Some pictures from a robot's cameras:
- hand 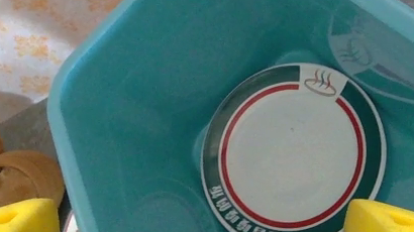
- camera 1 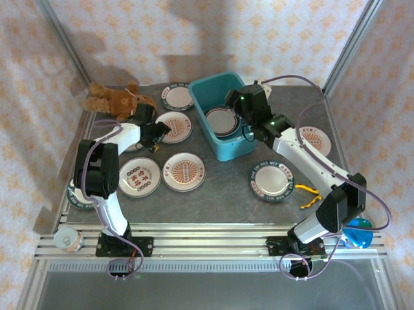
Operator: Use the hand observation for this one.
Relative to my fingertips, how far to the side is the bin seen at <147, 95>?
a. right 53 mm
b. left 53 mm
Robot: b
